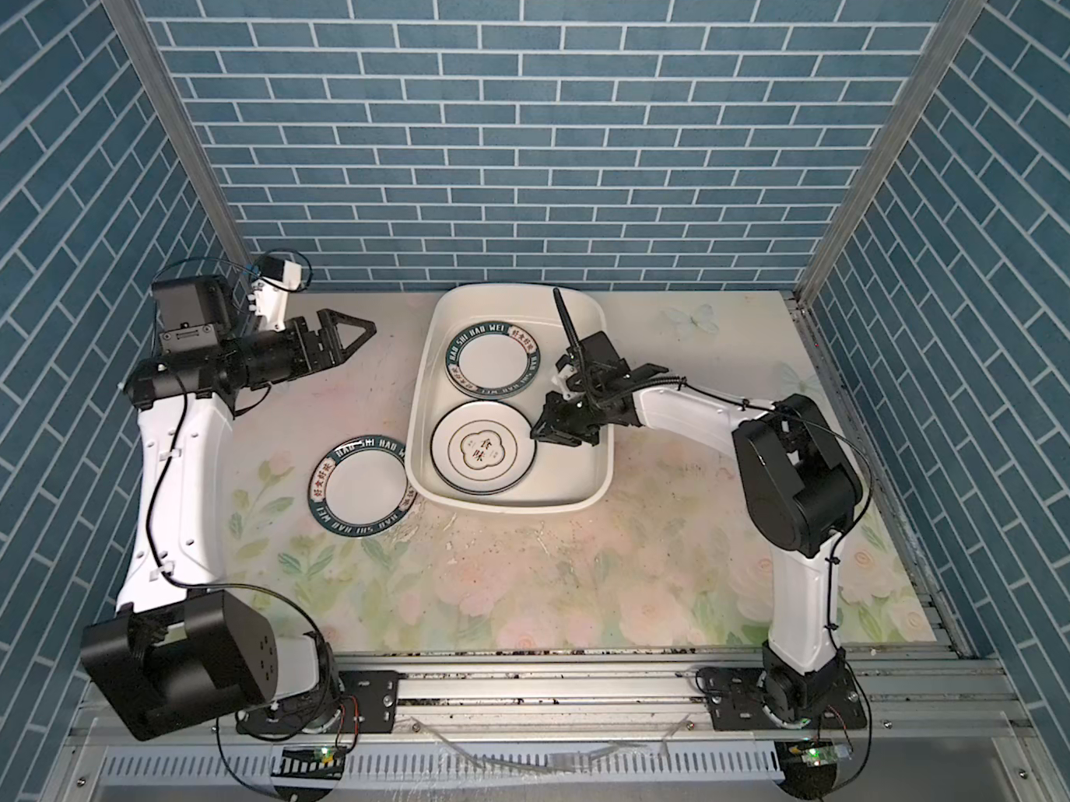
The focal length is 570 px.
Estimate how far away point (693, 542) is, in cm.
89.2
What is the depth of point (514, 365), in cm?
109.1
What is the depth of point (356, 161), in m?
1.02
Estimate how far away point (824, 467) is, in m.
0.55
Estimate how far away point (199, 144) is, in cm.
99.5
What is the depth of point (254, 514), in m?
0.92
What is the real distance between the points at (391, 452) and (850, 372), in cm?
89.2
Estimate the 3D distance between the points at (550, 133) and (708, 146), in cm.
28.0
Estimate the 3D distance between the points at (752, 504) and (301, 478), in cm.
71.0
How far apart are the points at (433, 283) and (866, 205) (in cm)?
86.6
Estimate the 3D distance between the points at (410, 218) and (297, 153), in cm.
22.9
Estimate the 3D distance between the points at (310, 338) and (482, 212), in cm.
55.6
